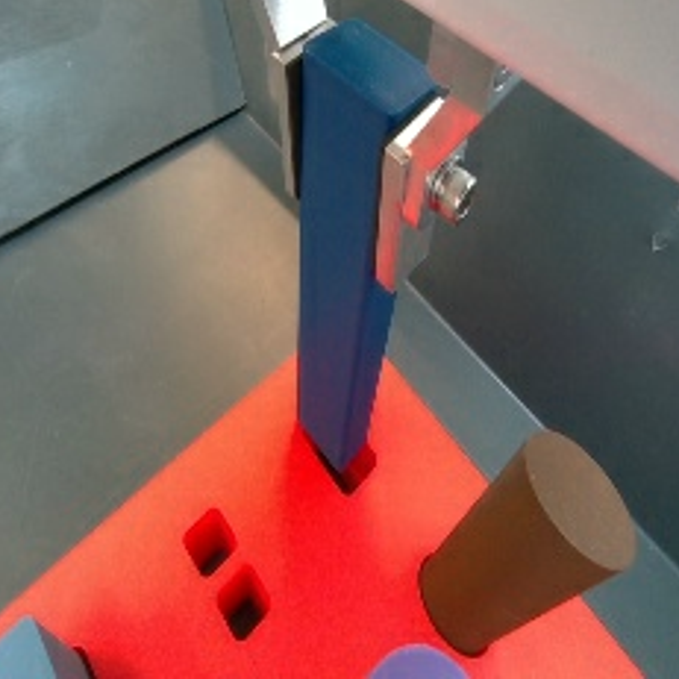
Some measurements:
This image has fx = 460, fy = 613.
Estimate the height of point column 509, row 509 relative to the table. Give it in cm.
14
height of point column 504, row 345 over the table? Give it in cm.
2
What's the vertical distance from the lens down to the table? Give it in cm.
26
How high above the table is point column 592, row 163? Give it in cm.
12
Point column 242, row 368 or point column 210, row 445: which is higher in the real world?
point column 210, row 445
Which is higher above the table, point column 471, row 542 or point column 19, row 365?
point column 471, row 542
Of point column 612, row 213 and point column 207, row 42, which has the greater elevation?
point column 612, row 213
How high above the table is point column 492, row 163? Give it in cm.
9
